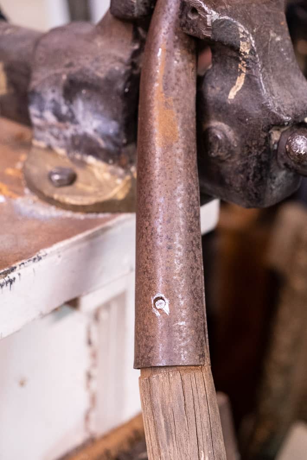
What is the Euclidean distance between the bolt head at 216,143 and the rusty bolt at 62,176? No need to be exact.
roughly 115 mm
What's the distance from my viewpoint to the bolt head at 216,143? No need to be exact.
Its depth is about 447 mm.
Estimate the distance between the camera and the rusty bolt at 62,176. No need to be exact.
503 mm or so.
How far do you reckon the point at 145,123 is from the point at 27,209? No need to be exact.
Around 113 mm.
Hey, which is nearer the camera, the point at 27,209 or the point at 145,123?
The closer one is the point at 145,123.
